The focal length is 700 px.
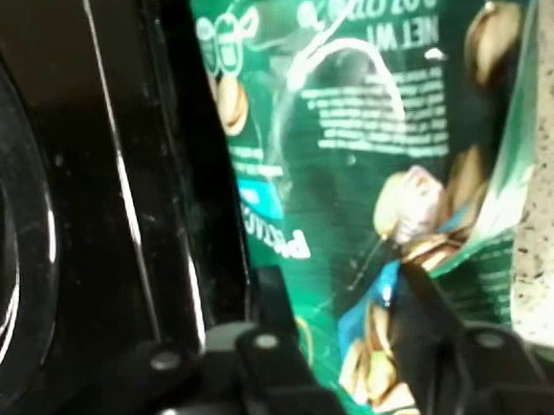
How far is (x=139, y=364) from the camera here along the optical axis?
11.5 centimetres

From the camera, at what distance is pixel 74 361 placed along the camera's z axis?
0.788 feet

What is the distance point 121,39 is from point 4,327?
11.4 centimetres

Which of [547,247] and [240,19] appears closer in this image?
[240,19]

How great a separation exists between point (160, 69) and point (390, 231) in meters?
0.08

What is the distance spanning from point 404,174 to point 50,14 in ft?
0.35

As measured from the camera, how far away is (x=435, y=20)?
0.502 ft

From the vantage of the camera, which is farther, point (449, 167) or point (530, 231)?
point (530, 231)

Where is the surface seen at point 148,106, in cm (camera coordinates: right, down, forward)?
(-3.6, -2.8, 19.5)

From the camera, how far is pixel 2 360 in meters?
0.25

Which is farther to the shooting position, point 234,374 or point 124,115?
point 124,115

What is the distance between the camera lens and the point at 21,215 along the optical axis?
0.725ft

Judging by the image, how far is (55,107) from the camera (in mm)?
205

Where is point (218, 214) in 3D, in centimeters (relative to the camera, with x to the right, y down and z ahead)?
(-1.8, 0.2, 21.9)

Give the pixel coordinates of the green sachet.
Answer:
[305,160]

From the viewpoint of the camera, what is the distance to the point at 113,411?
0.10 metres

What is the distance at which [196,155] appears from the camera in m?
0.21

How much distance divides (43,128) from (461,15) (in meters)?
0.12
